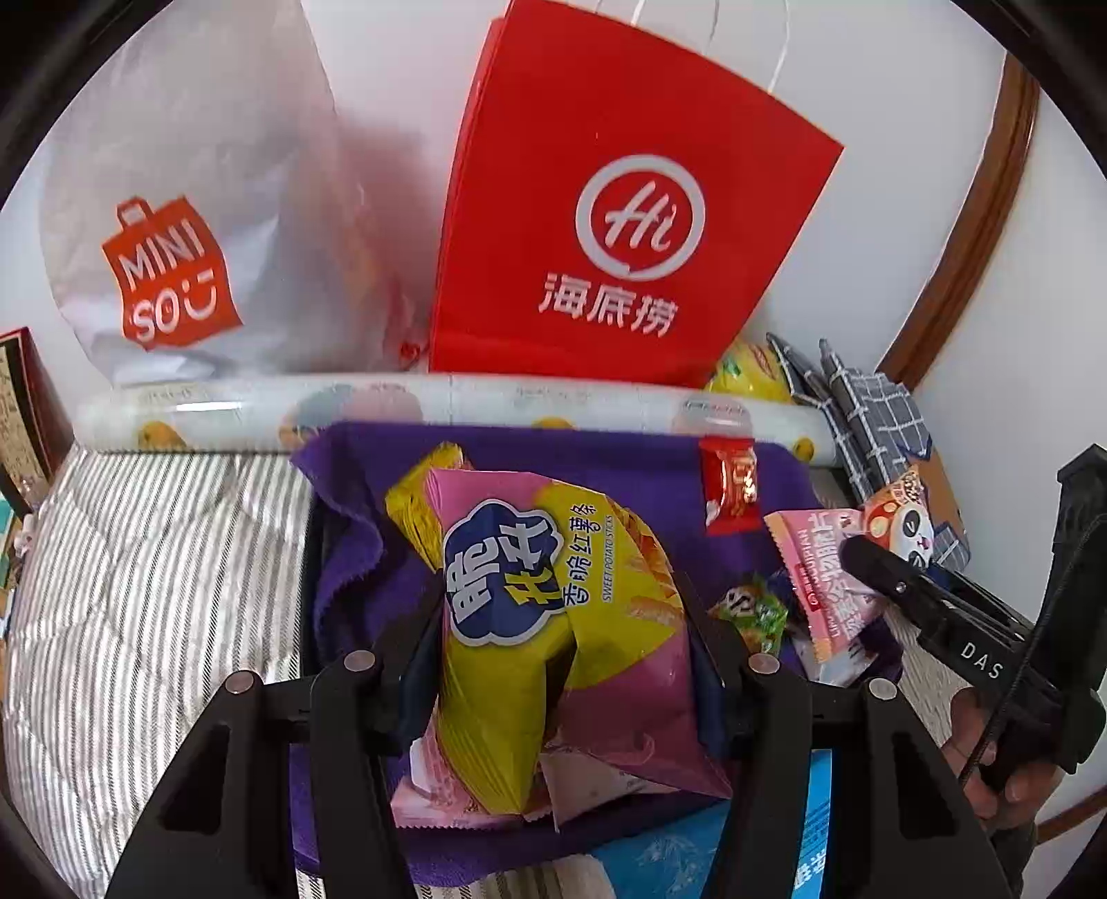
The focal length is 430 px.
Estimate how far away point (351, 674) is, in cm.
6.8
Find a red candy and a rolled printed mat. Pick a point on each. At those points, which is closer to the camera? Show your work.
Red candy: pixel (727, 485), depth ≈ 27.5 cm
Rolled printed mat: pixel (450, 409), depth ≈ 22.6 cm
Comparison: 22.6 < 27.5
Answer: rolled printed mat
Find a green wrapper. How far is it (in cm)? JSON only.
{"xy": [755, 609], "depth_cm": 18.1}
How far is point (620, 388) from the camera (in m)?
0.28
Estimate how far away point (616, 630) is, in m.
0.08
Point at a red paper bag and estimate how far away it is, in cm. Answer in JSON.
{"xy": [623, 229], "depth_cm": 22.6}
